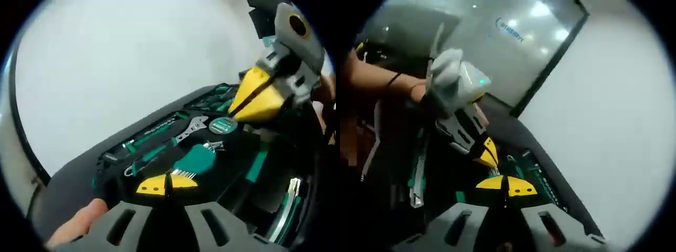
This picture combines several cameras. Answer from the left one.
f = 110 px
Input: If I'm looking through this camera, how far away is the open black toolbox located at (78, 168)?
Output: approximately 28.3 centimeters
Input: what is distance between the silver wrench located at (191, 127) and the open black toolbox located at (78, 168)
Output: approximately 41.6 centimeters
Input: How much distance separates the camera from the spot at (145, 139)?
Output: approximately 25.4 centimeters
